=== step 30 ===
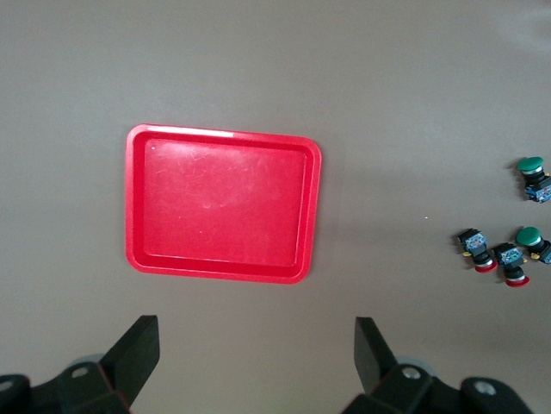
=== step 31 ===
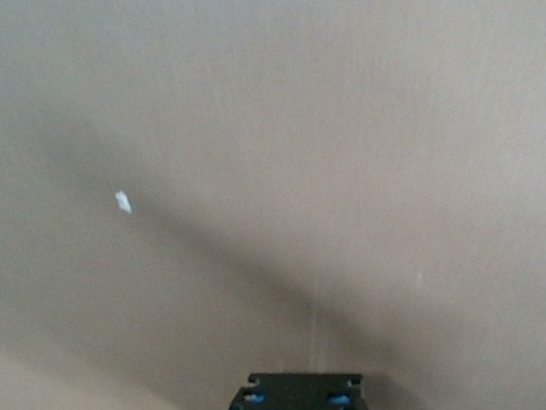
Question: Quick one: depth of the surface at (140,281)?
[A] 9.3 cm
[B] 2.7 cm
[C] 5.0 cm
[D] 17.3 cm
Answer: D

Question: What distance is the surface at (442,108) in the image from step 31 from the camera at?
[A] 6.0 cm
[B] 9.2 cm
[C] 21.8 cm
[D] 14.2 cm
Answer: D

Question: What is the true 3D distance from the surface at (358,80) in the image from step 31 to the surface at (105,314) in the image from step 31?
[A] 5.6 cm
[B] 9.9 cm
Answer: B

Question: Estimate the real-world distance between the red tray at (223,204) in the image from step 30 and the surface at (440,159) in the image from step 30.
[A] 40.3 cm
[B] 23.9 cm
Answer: A

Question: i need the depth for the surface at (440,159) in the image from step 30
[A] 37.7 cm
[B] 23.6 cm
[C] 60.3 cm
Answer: C

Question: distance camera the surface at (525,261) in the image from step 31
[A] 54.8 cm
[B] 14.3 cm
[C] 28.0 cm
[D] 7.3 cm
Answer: B

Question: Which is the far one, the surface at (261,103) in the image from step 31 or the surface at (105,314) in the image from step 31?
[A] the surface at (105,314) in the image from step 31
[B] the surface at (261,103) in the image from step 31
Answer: A

